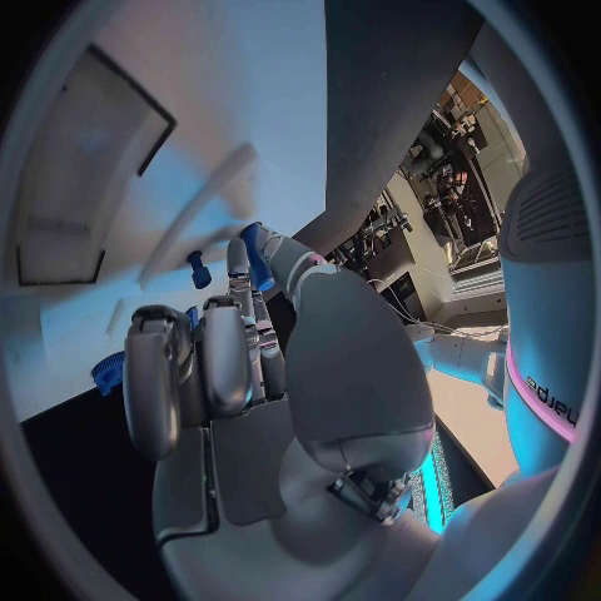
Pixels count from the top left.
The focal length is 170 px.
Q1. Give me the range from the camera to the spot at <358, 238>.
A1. It's 726 mm away.

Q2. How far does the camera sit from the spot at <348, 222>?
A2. Its depth is about 384 mm.

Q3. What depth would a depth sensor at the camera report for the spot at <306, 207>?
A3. Around 177 mm.

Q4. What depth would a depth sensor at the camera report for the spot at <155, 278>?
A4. 96 mm, roughly.

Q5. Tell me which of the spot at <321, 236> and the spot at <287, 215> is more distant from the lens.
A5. The spot at <321, 236> lies farther out.

